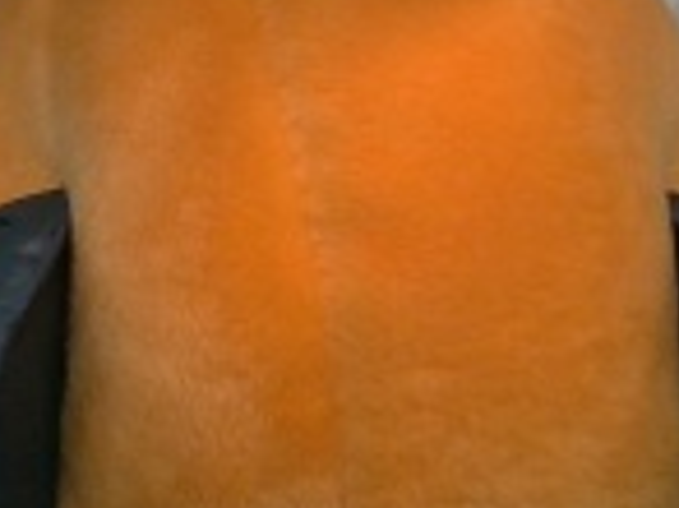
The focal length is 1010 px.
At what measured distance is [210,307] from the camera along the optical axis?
75 millimetres

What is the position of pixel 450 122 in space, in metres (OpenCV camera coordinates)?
(0.009, -0.010, 0.079)

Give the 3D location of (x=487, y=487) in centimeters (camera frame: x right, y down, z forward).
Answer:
(1.0, 1.7, 7.4)

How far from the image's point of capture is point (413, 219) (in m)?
0.077

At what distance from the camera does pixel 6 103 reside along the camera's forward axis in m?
0.091

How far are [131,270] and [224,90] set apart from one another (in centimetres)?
1.6

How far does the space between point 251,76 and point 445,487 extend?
35 millimetres

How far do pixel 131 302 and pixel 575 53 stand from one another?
42 millimetres

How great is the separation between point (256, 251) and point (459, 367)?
0.017 meters

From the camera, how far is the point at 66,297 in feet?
0.268

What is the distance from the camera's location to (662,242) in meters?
0.088

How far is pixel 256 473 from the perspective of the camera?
0.073m

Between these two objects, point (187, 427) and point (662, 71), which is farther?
point (662, 71)

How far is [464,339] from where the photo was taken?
75 mm

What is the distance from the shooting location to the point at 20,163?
89 mm

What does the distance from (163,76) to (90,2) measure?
1.2 cm

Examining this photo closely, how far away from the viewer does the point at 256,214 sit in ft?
0.250

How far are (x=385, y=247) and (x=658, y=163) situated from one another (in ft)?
0.102

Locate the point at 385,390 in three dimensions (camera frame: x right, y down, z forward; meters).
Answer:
(0.003, 0.010, 0.074)
